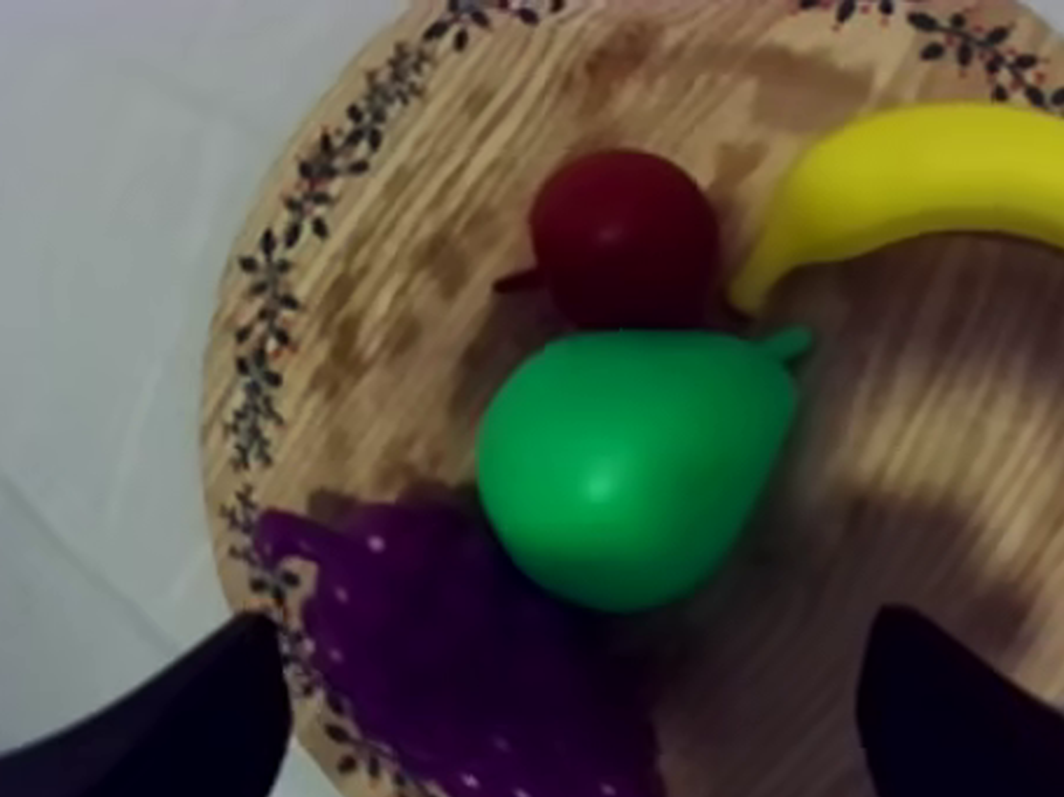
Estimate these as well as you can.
[request] Ranking the objects by how close they appear to the image's bottom edge, closest first, does the banana rank above the pear?
[reply] no
[request] Which vertical edge of the frame is not the closest one to the banana, right or left?
[reply] left
[request] To slide the banana away from the centre of the photo, which side of it should you push on, left or right?
[reply] left
